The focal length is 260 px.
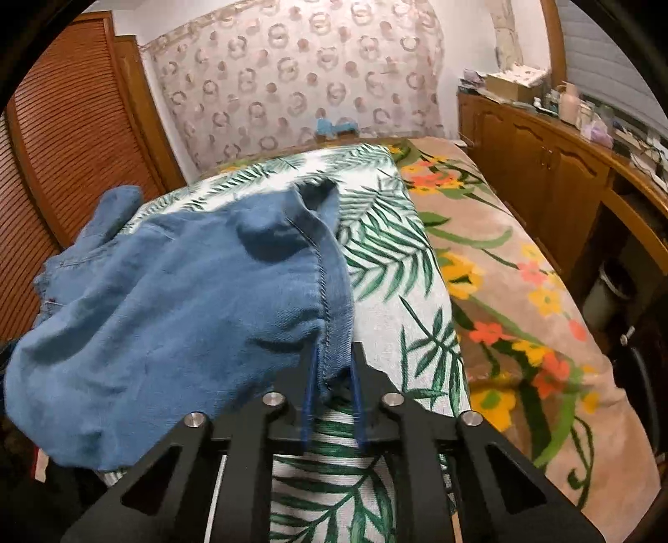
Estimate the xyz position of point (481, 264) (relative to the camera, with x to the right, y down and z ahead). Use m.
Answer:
(0.325, -0.050, 0.495)

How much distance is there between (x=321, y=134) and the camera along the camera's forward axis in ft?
5.624

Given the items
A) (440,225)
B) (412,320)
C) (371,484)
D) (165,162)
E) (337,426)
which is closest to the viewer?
(371,484)

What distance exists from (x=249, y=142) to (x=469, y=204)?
6.134ft

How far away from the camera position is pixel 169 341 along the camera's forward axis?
0.535ft

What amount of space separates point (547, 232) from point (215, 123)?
7.852 feet

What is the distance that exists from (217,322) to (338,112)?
2049 millimetres

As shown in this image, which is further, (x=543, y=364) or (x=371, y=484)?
(x=543, y=364)

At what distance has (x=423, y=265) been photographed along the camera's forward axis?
195mm

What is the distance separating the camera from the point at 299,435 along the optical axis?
0.067 m

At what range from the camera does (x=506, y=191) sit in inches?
48.49

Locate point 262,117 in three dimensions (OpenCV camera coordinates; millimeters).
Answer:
(-517, -1341, 1724)

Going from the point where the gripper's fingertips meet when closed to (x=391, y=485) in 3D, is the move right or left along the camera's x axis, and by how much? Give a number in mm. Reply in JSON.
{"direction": "right", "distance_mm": 30}

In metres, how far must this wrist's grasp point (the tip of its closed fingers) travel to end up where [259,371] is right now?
0.040

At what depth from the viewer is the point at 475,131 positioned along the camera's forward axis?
54.66 inches

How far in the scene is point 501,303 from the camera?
41.9 cm

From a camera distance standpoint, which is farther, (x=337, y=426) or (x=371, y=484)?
(x=337, y=426)

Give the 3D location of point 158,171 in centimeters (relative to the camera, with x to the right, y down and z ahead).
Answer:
(-95.1, -65.4, 116.0)

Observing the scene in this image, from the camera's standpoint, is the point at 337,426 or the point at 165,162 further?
the point at 165,162

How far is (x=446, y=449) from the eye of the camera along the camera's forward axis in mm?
66

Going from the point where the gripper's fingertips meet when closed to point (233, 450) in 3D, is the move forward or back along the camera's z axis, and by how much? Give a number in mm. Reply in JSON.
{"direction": "back", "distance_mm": 72}

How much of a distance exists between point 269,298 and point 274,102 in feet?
6.873

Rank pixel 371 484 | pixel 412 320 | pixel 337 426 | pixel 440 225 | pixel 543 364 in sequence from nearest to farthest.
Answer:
pixel 371 484, pixel 337 426, pixel 412 320, pixel 543 364, pixel 440 225

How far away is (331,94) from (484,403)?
2068mm

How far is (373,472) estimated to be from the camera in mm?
107

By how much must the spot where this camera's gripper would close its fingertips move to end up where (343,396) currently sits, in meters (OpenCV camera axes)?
(0.007, 0.023, 0.009)

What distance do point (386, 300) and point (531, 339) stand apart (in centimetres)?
36.7
